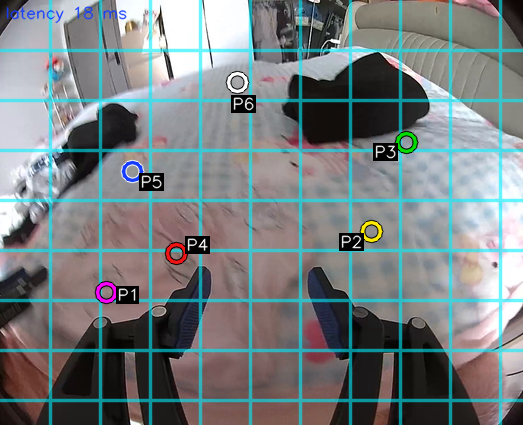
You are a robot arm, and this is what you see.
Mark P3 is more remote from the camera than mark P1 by 0.12 m.
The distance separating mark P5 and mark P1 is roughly 0.25 m.
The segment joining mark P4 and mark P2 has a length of 0.20 m.
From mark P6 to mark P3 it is 0.73 m.
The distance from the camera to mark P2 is 0.19 m.
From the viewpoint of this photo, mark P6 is 0.76 m away.
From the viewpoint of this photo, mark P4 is 0.19 m away.
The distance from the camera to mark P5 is 0.34 m.
